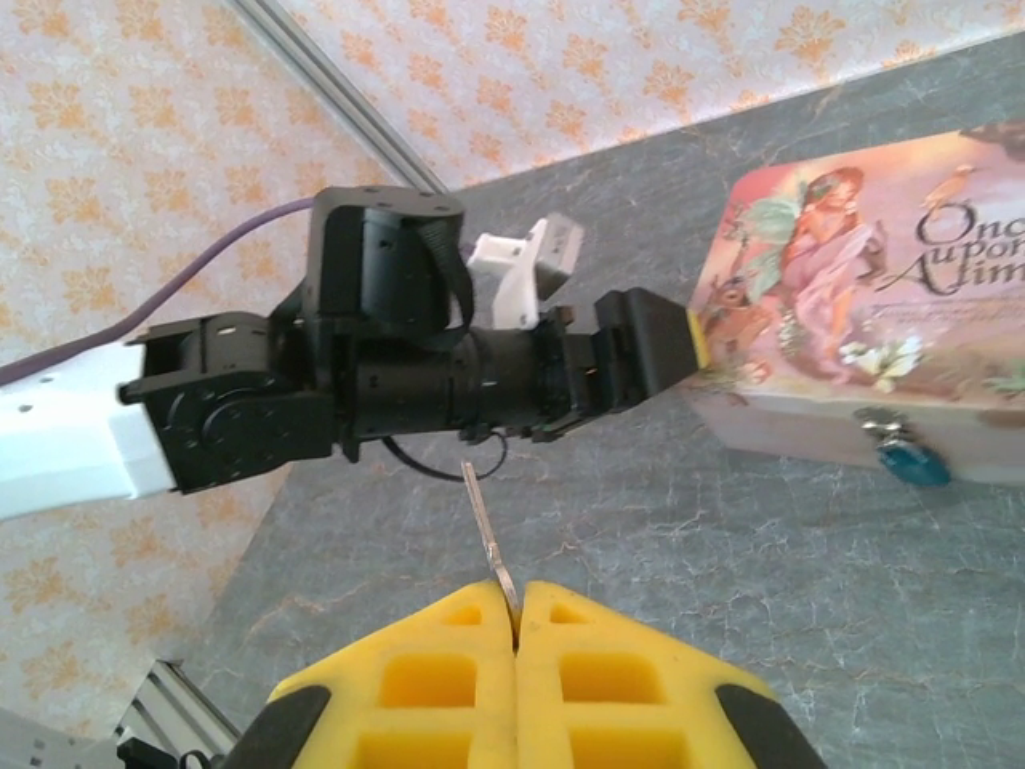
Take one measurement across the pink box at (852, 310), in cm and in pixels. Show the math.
Physical span ≈ 18.6 cm
Opposite edges: (852, 151), (852, 462)
Span in the image = 462 − 151 = 311 px
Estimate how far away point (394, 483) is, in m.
0.631
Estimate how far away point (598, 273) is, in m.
0.616
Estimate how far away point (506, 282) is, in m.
0.385
